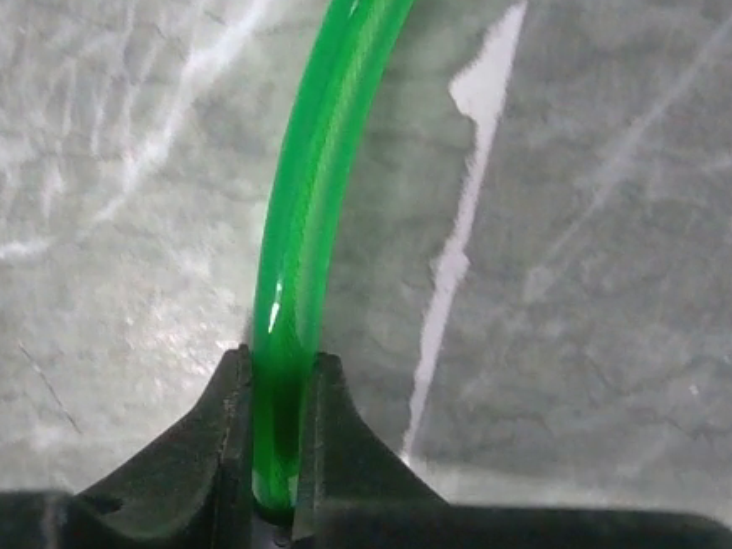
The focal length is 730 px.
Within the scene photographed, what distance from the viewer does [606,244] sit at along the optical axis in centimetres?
14.0

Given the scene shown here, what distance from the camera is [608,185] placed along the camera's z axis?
0.14 metres

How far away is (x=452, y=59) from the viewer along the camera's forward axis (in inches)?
5.24

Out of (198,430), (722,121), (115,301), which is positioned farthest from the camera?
(115,301)

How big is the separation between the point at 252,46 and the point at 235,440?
76 millimetres

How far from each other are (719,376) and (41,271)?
0.459ft

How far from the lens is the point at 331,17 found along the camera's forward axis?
12.5cm

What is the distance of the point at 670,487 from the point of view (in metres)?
0.15

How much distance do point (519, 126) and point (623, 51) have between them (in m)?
0.02

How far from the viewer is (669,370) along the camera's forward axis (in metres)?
0.15

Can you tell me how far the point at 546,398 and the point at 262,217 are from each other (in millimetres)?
68

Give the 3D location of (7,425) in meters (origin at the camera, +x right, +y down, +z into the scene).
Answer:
(-0.084, 0.035, 0.164)

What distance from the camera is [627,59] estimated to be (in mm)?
131

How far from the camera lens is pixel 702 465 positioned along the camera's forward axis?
151mm

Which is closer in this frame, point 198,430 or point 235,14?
point 198,430

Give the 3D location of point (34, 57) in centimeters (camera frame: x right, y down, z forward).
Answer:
(-6.6, -4.3, 13.9)

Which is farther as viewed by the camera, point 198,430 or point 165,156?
point 165,156

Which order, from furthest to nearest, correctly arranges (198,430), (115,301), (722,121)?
1. (115,301)
2. (722,121)
3. (198,430)

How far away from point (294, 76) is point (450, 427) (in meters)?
0.08

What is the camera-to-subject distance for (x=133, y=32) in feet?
0.45

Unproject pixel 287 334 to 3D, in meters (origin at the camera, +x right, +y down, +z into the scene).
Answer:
(-0.015, 0.011, 0.135)

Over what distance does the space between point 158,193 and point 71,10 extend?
0.126 ft
